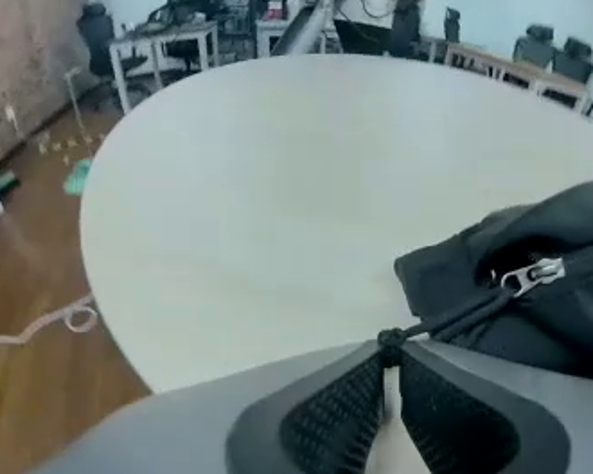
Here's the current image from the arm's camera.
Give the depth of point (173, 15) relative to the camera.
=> Approx. 1.90 metres.
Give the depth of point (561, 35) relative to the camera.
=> Approx. 1.57 metres.
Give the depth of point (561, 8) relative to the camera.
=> Approx. 1.43 metres.
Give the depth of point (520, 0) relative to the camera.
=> Approx. 1.92 metres.
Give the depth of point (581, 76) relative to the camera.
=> Approx. 1.44 metres.
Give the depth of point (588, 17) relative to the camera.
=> Approx. 1.17 metres.
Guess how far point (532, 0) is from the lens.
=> Approx. 1.74 metres.
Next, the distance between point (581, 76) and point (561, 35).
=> Approx. 0.70 metres.
